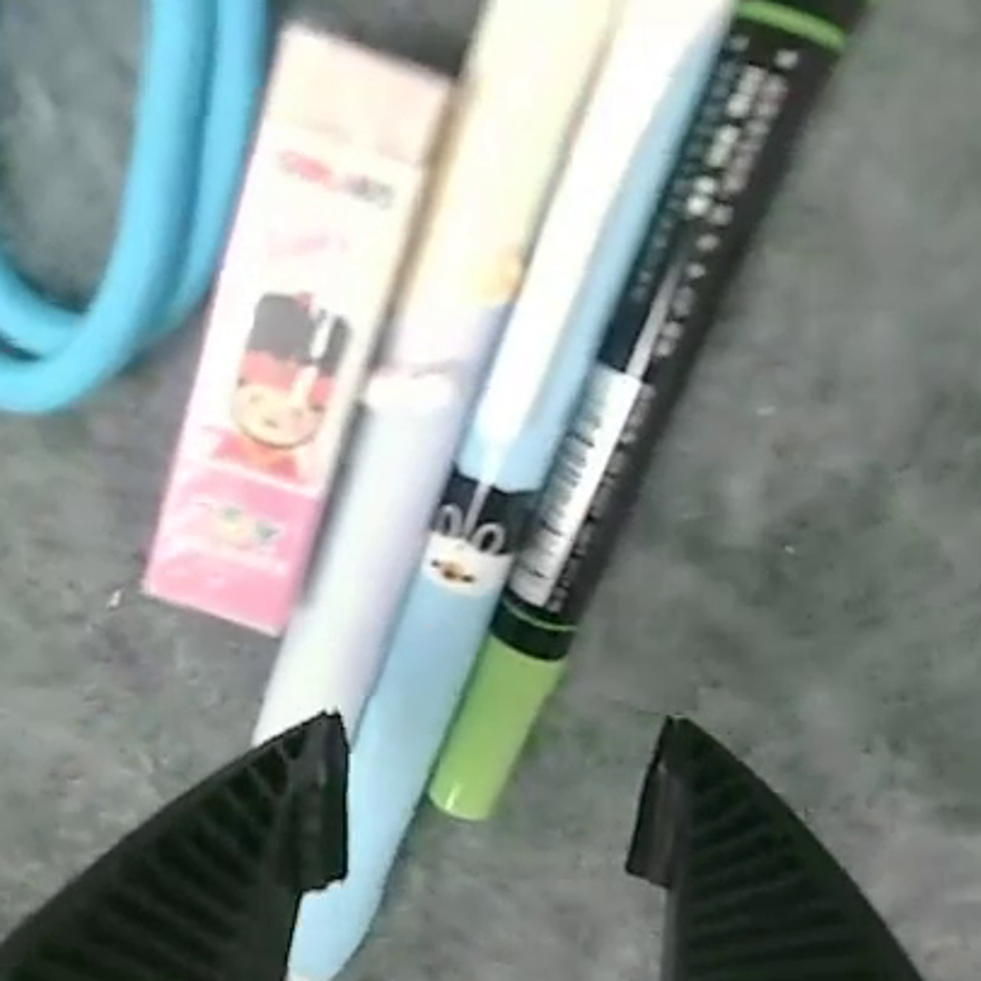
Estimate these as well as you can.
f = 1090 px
distance camera to the green pen at column 781, row 54 (millimeters): 109
the pink eraser width (millimeters): 16
length of the pink eraser (millimeters): 59
